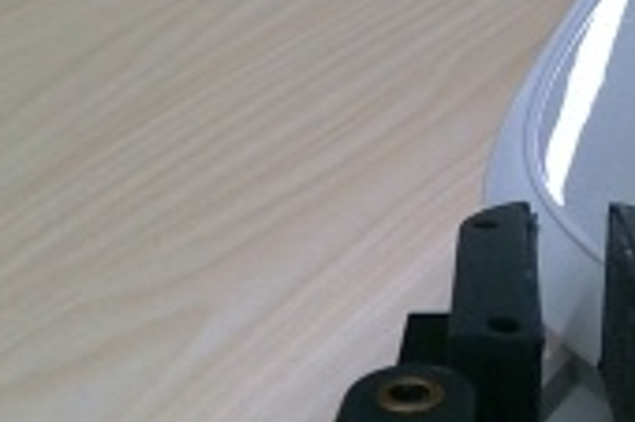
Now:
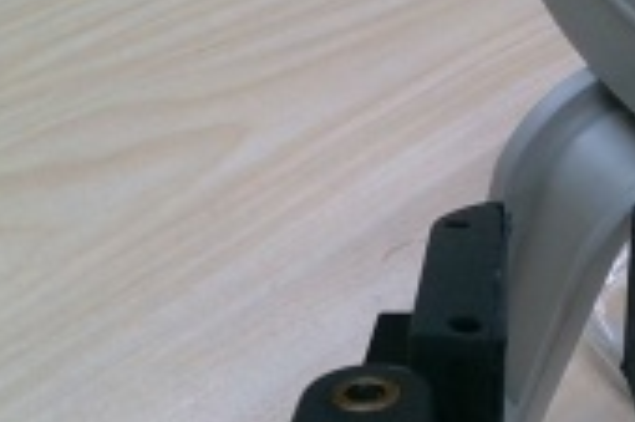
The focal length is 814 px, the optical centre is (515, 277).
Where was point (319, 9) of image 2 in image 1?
[264, 176]
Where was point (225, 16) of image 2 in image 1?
[178, 196]
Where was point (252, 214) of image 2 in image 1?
[220, 399]
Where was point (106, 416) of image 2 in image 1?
out of view
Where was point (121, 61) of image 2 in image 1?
[85, 256]
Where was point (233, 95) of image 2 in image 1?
[192, 277]
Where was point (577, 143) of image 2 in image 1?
moved
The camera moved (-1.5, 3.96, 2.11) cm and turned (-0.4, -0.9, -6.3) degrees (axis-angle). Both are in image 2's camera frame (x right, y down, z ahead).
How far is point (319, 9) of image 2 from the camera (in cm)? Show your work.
In image 1: (264, 176)
Lens distortion: small
With the camera's turn undone = (264, 176) rotated by (0.4, 0.9, 6.3) degrees = (291, 145)
Disparity in y = 145 − 9 = 136 px
Pixels from centre = 145 − 277 = -132 px
Depth = (focal length × move down − pixels from centre × move ahead) ÷ disparity = (814 × 3.96 − (-132) × 2.11) ÷ 136 = (3223.44 − (-278.52)) ÷ 136 = 3501.96 ÷ 136 = 25.7 cm
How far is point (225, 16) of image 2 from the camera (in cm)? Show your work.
In image 1: (178, 196)
Lens distortion: small
With the camera's turn undone = (178, 196) rotated by (0.4, 0.9, 6.3) degrees = (204, 155)
Disparity in y = 155 − 16 = 139 px
Pixels from centre = 155 − 277 = -122 px
Depth = (focal length × move down − pixels from centre × move ahead) ÷ disparity = (814 × 3.96 − (-122) × 2.11) ÷ 139 = (3223.44 − (-257.42)) ÷ 139 = 3480.86 ÷ 139 = 25.0 cm
